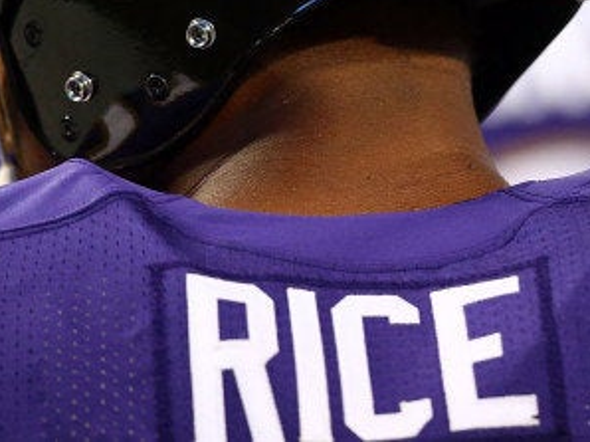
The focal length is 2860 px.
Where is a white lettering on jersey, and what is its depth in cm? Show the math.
Pixel: (470, 355)
Opposite edges: (458, 288), (490, 427)
Apparent size = √((490 − 458)² + (427 − 288)²) = 143 px
True size ≈ 6.0 cm
Distance from the camera = focal length × true size / apparent size = 2860 × 6.0 / 143 = 120.0 cm
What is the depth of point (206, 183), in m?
1.361
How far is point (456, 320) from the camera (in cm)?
122.2
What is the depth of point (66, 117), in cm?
144.1
